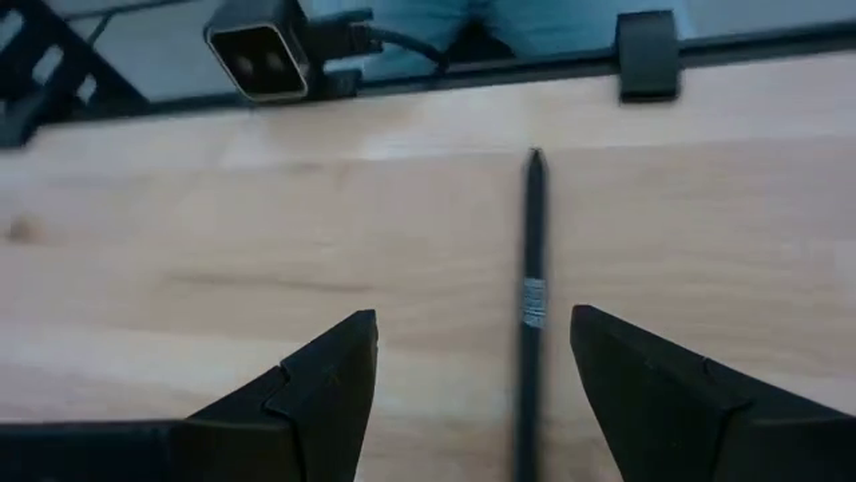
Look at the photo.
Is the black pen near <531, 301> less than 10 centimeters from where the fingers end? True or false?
True
